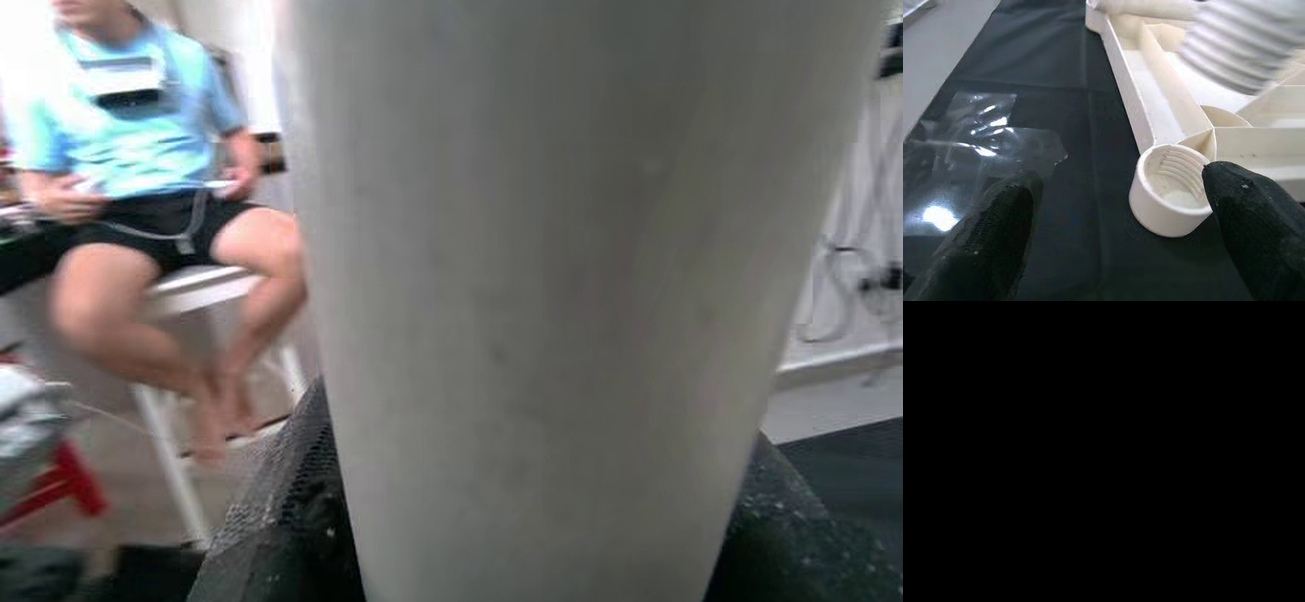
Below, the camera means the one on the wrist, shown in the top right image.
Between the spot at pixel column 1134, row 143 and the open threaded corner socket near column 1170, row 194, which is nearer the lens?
open threaded corner socket near column 1170, row 194
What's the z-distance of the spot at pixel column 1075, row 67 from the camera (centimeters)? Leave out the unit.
39.0
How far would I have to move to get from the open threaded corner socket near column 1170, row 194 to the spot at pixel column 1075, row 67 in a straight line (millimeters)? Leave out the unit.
253
